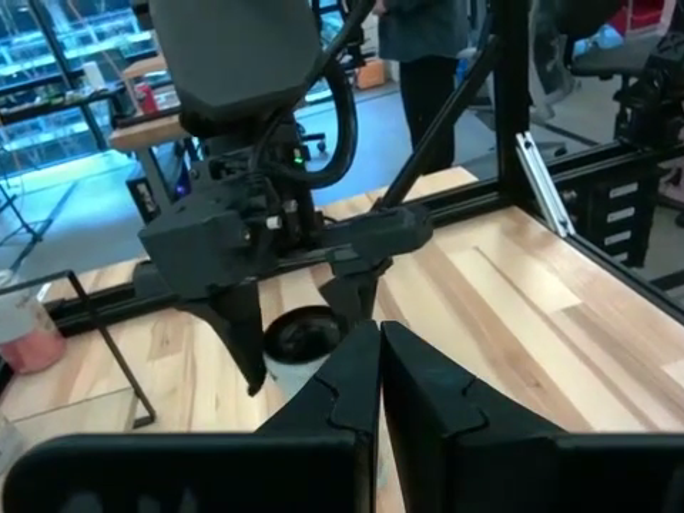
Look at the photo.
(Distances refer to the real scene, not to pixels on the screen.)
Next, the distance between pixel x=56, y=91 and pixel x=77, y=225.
Roughly 4.2 feet

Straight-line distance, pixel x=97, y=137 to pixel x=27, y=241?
Roughly 4.4 feet

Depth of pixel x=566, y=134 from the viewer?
Roughly 9.3 feet

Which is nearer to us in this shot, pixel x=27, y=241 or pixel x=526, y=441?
Pixel x=526, y=441

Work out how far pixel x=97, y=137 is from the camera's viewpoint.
Roughly 13.6 feet

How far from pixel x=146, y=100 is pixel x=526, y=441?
Roughly 7.7 feet

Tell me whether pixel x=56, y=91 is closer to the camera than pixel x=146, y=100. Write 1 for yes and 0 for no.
0

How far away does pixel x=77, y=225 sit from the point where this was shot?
Roughly 11.0 feet

